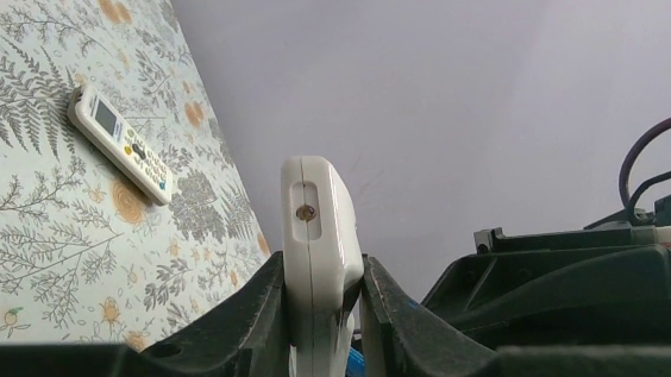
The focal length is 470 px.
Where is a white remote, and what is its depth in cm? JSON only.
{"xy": [93, 114], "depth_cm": 39.4}
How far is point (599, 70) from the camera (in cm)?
77.3
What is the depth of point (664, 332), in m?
0.197
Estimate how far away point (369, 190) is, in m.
0.834
